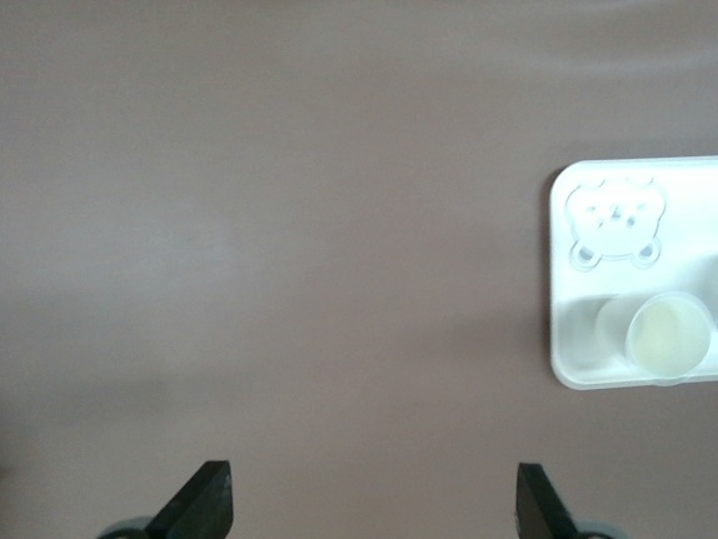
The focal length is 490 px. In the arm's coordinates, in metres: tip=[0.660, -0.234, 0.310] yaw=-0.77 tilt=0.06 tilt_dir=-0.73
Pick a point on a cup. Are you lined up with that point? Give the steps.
Cup: at (659, 332)
Where the gripper would land: (374, 341)
Gap right in the image ~ 0.273 m
Gap up in the image ~ 0.006 m
Image right, in the arm's axes = (cos(yaw), sin(yaw)) = (cos(-0.77), sin(-0.77)) = (0.718, -0.696)
Image up, in the arm's axes = (-sin(yaw), cos(yaw)) = (0.696, 0.718)
Move = gap right * image right + gap up * image up = 0.273 * (0.718, -0.696) + 0.006 * (0.696, 0.718) = (0.200, -0.186) m
Target = tip + move = (0.660, -0.234) + (0.200, -0.186) = (0.860, -0.420) m
Length of the move = sqrt(0.200**2 + (-0.186)**2) = 0.273 m
Lined up (within 0.02 m)? 0.273 >= 0.02, so no
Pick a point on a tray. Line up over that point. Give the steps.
Tray: at (652, 225)
Where the gripper would land: (374, 341)
Gap right in the image ~ 0.279 m
Gap up in the image ~ 0.109 m
Image right, in the arm's axes = (cos(yaw), sin(yaw)) = (cos(-0.77), sin(-0.77)) = (0.718, -0.696)
Image up, in the arm's axes = (-sin(yaw), cos(yaw)) = (0.696, 0.718)
Move = gap right * image right + gap up * image up = 0.279 * (0.718, -0.696) + 0.109 * (0.696, 0.718) = (0.276, -0.116) m
Target = tip + move = (0.660, -0.234) + (0.276, -0.116) = (0.936, -0.350) m
Length of the move = sqrt(0.276**2 + (-0.116)**2) = 0.299 m
Lined up before the move (within 0.02 m)? 0.299 >= 0.02, so no
